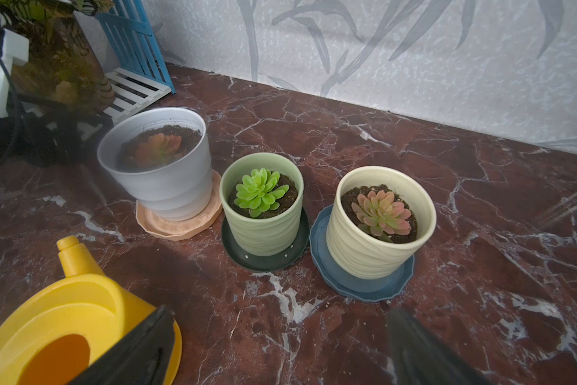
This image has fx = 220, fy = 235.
gap between jaw tips and the succulent at pixel <257, 197> in millimeters? Roughly is fine. Format: JSON
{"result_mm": 182}
How far off is the yellow watering can from the hand's fingertips in millimeters? Roughly is fine. Format: JSON
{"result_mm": 171}
how far do the fingers have to go forward to get to the blue saucer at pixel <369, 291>
In millimeters, please. Roughly is fine. Format: JSON
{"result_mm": 136}
Do you need to move left to be aligned with the blue saucer? Format: JSON
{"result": false}
